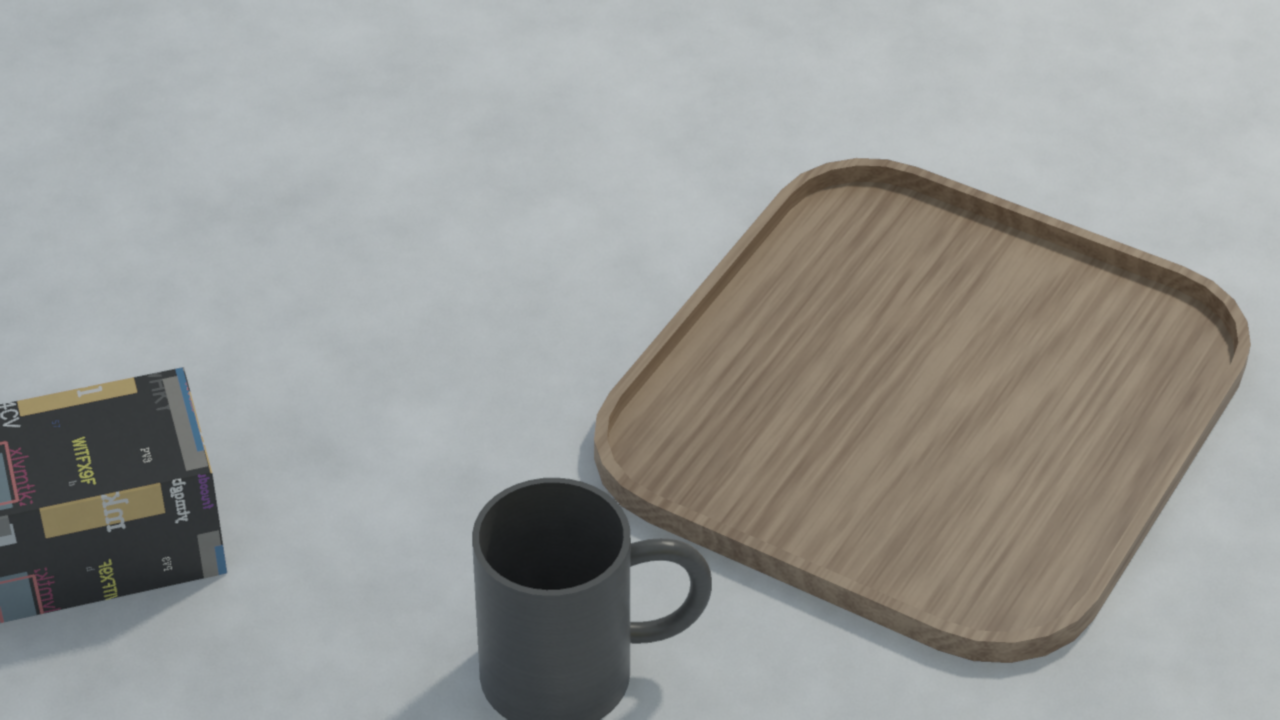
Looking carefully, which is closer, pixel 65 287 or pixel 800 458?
pixel 800 458

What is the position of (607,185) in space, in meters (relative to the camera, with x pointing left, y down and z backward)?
(0.017, -0.094, -1.517)

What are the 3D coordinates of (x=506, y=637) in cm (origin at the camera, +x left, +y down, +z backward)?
(5.8, 12.0, -121.6)

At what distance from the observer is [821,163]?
153.0cm

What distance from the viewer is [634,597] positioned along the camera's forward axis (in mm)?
1308

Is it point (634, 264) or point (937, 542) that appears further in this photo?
point (634, 264)

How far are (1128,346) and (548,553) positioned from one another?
1.122 feet

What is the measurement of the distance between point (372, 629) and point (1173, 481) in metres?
0.387

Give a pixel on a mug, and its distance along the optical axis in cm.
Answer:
(569, 628), 120.4 cm

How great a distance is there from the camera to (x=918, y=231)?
1487mm

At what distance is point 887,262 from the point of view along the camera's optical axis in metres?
1.469

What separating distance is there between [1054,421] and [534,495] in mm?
293

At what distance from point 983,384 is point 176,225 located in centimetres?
43.4

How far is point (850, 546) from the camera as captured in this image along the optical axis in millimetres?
1327

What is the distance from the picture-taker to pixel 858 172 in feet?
4.956

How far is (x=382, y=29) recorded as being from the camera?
1613 mm

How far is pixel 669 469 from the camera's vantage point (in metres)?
1.363

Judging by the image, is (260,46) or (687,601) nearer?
(687,601)
